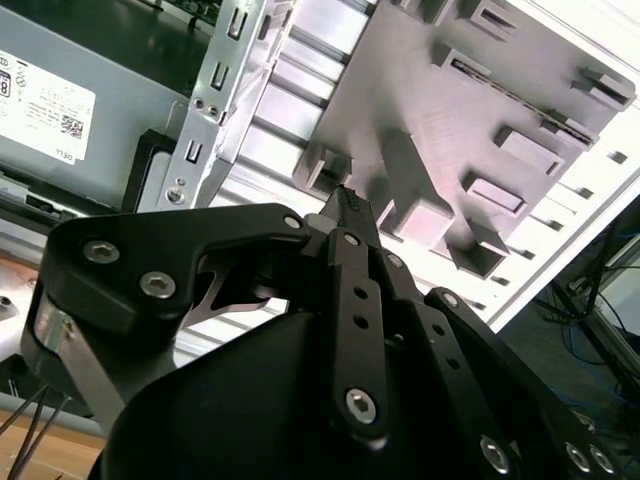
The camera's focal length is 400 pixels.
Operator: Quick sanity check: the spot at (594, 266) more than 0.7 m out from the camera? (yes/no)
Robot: Yes.
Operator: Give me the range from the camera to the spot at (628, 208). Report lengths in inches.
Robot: Around 45.6 in.
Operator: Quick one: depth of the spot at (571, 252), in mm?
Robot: Roughly 407 mm.
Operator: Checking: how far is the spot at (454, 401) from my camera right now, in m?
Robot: Somewhere near 0.074 m.
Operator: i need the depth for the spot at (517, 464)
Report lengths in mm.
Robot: Its depth is about 66 mm.
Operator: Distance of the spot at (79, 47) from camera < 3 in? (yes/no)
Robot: No.
